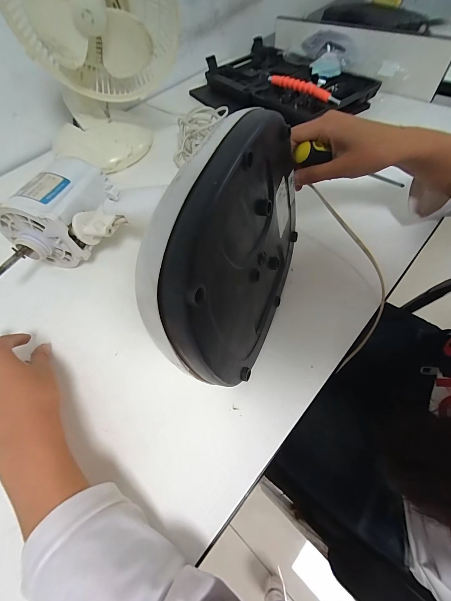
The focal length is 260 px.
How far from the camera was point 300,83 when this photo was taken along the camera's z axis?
50.2 centimetres

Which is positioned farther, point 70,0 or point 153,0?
point 153,0

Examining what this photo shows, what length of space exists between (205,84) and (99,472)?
0.821 m

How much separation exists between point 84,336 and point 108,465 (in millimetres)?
150

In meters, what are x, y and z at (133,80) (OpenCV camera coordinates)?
(-0.153, -0.365, 0.432)

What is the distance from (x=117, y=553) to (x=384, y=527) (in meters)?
0.369

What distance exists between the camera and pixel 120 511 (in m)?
0.196

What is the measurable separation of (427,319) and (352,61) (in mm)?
574

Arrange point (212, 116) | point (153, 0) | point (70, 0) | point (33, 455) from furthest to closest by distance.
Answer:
point (212, 116) > point (153, 0) > point (70, 0) > point (33, 455)

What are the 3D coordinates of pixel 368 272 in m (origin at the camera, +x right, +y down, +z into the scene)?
(0.182, -0.036, 0.333)

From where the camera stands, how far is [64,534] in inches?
6.63

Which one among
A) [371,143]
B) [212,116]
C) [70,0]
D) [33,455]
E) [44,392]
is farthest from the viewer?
[212,116]

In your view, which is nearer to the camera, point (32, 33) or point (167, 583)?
point (167, 583)

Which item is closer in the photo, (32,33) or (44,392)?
(44,392)

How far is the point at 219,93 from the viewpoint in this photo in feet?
1.958

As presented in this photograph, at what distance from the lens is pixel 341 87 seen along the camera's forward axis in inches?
21.05

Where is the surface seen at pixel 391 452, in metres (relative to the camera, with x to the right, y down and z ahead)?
(0.226, 0.207, 0.356)

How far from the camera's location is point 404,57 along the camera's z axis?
1.642ft

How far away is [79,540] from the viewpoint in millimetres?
167

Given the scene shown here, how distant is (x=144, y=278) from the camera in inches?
5.62

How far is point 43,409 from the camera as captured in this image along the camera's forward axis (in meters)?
0.221

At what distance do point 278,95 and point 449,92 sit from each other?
13.98 inches

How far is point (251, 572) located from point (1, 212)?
98.6 cm
